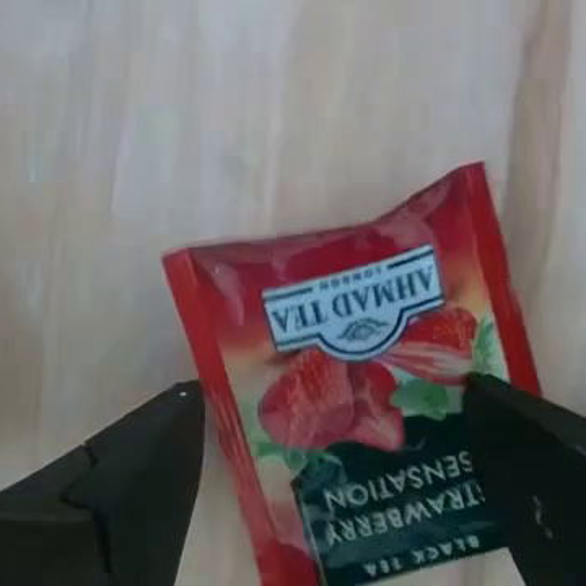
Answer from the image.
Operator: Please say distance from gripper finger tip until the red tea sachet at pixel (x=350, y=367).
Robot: 15mm
